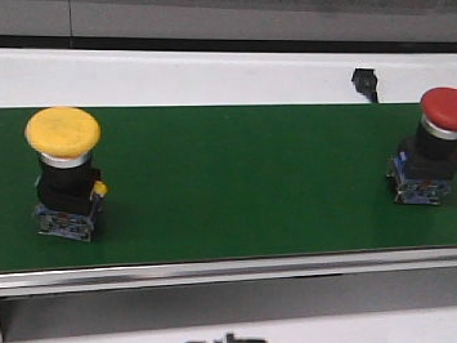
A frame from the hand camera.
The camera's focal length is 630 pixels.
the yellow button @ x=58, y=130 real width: 1.5 inches
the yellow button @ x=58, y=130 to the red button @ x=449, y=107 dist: 9.3 inches
